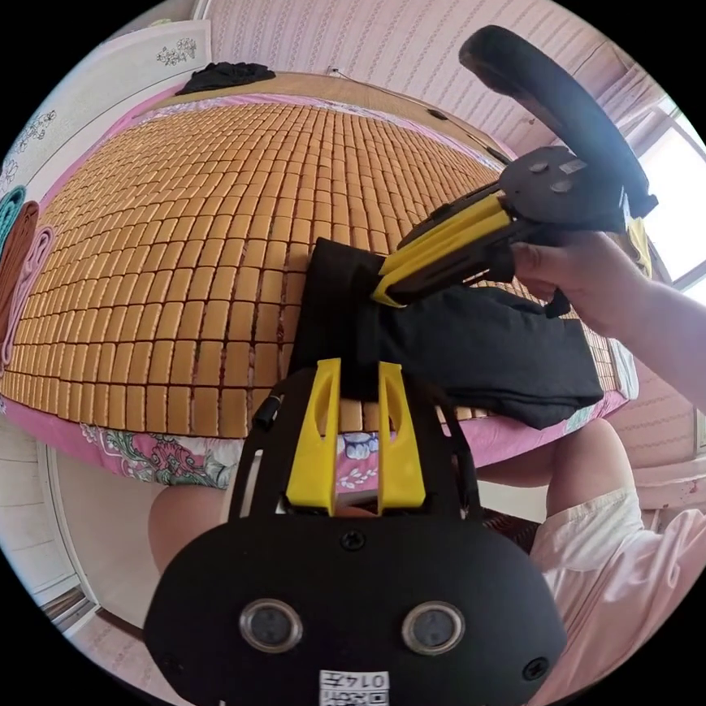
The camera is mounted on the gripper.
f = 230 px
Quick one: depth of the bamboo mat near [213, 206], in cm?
About 26.1 centimeters.
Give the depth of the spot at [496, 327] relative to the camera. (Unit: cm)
About 28.0 centimeters.
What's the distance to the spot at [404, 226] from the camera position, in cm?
About 34.7 centimeters.
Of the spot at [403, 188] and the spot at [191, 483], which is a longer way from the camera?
The spot at [403, 188].
